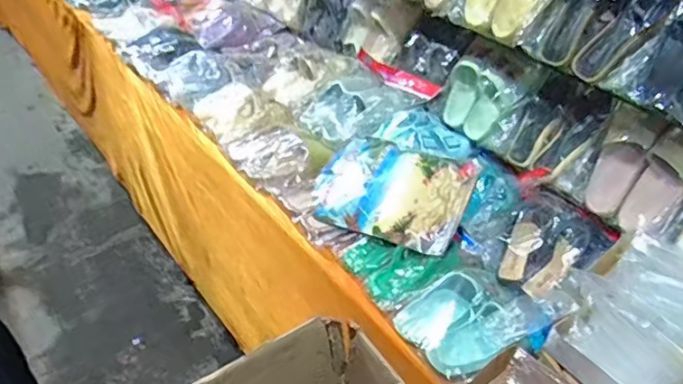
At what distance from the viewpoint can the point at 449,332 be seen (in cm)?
88.0

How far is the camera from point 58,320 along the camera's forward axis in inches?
67.88

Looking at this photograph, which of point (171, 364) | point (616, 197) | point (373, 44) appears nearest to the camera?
point (616, 197)

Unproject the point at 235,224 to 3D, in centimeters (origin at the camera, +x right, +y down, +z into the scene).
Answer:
(-24.7, 8.0, 132.2)

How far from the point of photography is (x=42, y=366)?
1599 mm

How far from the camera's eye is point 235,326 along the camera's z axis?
1572 millimetres

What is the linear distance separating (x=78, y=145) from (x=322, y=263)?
181.0 centimetres

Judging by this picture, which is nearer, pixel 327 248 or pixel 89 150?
pixel 327 248

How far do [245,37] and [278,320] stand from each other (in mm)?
879

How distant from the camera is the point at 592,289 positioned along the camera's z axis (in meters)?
0.842

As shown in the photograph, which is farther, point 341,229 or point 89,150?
point 89,150

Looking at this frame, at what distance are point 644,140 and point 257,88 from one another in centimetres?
98.7

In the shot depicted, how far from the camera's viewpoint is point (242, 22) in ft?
5.721

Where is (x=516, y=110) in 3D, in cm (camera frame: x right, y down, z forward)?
(38.0, -17.5, 114.8)

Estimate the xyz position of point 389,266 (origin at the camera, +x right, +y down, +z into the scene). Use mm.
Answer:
(93, 143, 1017)

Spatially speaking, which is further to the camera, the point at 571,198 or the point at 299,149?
the point at 299,149

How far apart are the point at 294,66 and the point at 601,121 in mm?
814

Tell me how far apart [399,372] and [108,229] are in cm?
152.8

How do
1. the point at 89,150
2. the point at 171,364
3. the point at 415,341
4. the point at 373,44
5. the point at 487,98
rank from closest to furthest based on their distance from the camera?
the point at 415,341
the point at 487,98
the point at 373,44
the point at 171,364
the point at 89,150

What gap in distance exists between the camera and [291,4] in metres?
1.708

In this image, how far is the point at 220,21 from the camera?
1758 millimetres

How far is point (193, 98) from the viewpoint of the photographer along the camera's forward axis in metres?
1.470

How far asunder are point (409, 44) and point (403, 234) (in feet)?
1.846
